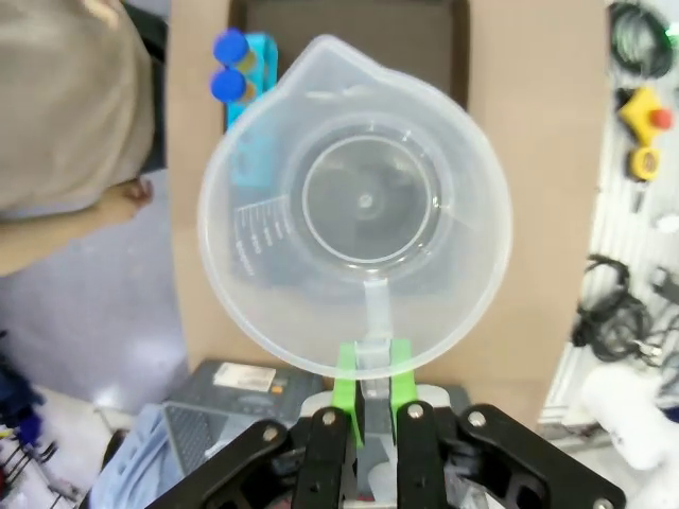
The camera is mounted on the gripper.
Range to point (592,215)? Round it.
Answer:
46cm
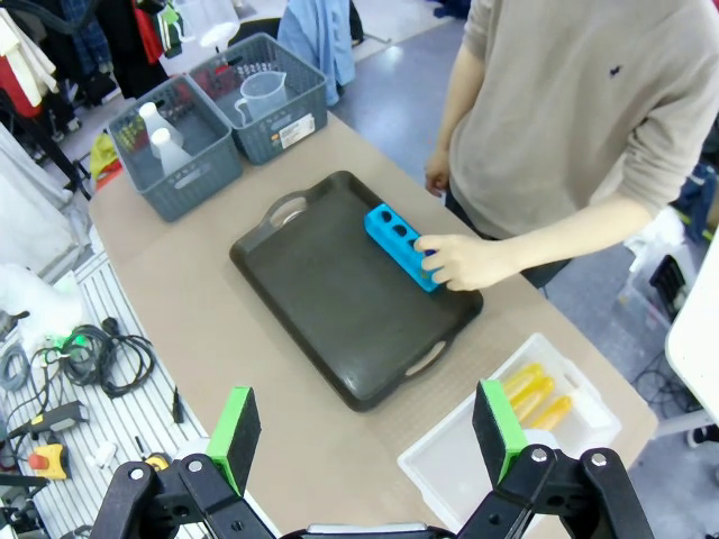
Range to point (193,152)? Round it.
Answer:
87cm
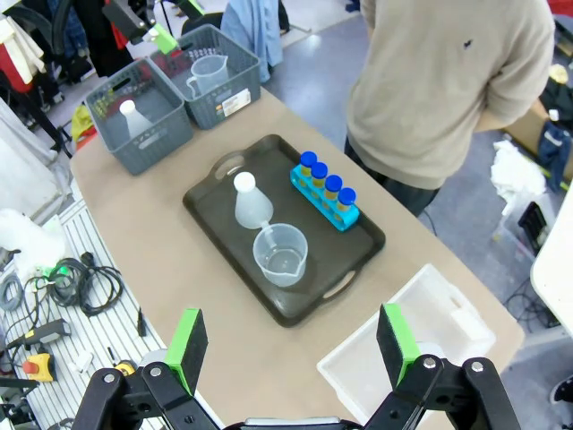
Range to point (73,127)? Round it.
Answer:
174cm
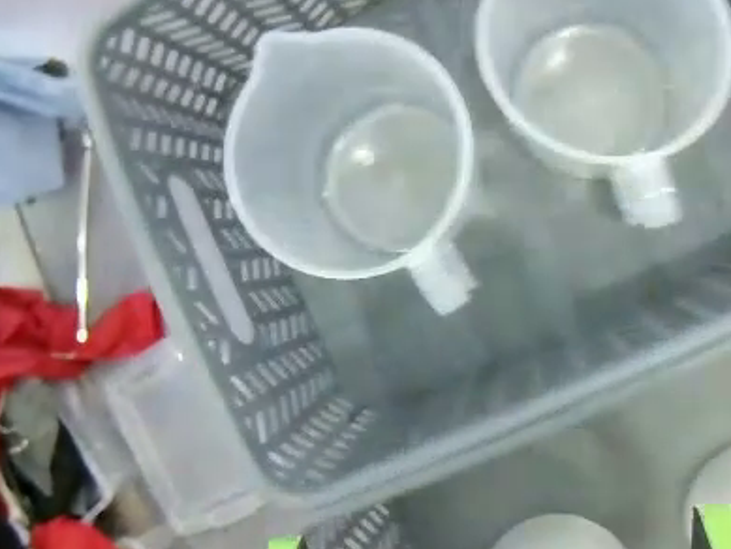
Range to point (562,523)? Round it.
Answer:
34cm
